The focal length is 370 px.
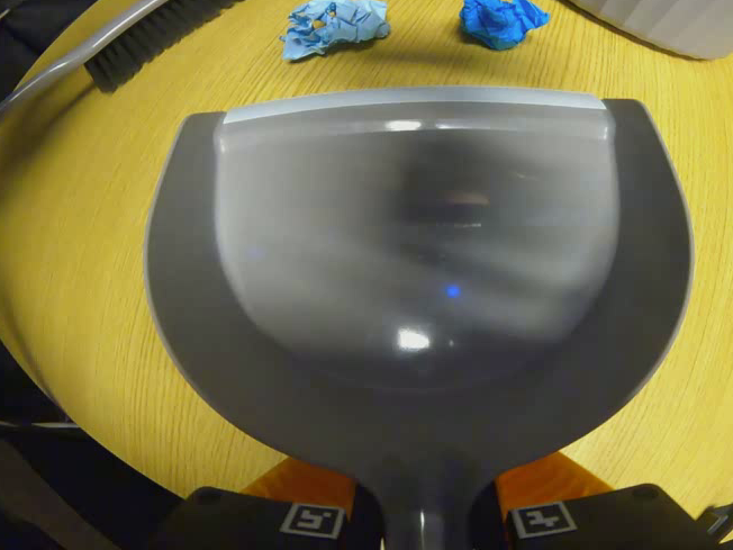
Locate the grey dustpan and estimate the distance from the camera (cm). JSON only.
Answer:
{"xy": [418, 242], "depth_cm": 13.9}

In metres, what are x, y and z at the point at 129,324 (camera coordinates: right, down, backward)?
(-0.131, 0.031, -0.164)

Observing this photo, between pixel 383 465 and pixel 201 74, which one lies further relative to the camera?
pixel 201 74

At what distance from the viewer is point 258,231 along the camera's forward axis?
5.95 inches

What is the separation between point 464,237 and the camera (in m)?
0.136

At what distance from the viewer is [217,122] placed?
0.498 ft

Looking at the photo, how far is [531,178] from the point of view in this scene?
0.133 metres

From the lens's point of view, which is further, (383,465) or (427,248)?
(427,248)

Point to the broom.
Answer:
(148, 35)

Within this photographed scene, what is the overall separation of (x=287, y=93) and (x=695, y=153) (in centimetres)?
22.9

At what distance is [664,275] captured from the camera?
95 millimetres

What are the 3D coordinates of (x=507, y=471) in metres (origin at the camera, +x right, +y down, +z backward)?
(0.039, 0.068, -0.086)

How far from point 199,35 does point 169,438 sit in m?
0.293

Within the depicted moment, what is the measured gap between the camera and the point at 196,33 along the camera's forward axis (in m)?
0.186

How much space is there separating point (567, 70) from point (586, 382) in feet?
0.585

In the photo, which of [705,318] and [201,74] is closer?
[705,318]

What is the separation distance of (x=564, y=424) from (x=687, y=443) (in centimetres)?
11.2

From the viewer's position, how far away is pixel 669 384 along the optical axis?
11.6 cm

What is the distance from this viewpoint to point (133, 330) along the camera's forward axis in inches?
6.44
